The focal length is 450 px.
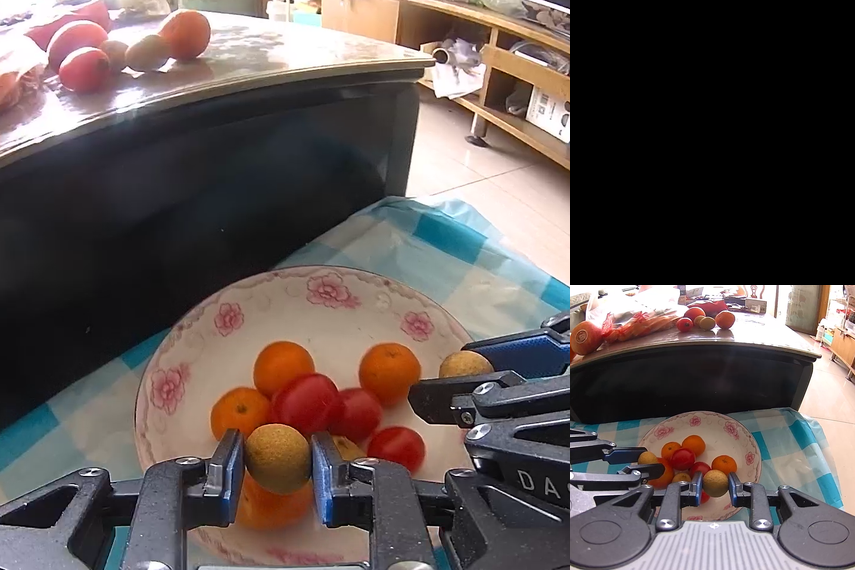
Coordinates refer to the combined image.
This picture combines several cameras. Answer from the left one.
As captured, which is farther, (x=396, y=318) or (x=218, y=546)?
(x=396, y=318)

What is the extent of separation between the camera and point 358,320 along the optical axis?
0.27 m

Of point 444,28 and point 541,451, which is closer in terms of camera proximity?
point 541,451

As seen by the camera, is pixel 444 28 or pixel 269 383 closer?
pixel 269 383

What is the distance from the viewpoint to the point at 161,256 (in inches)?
10.21

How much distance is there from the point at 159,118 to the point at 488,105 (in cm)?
113.6

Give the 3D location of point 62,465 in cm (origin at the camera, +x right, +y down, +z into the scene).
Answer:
(-12.6, 9.8, 21.2)

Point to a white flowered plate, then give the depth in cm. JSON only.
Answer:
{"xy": [318, 304], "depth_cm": 27.2}

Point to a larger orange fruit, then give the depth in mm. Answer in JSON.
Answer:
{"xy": [274, 508], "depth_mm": 165}

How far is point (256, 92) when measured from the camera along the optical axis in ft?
0.76

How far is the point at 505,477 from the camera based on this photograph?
90 millimetres

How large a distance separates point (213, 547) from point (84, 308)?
0.15m

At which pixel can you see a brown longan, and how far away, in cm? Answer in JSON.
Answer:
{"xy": [278, 458], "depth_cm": 13.6}

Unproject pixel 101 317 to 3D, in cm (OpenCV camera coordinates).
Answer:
(-10.9, 1.8, 25.0)

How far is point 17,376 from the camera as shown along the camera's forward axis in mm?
225

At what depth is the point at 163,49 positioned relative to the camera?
9.72 inches

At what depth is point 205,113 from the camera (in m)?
0.22

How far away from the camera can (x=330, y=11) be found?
1491 millimetres

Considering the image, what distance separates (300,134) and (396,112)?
0.09 m

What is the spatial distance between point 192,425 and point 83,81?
0.675ft
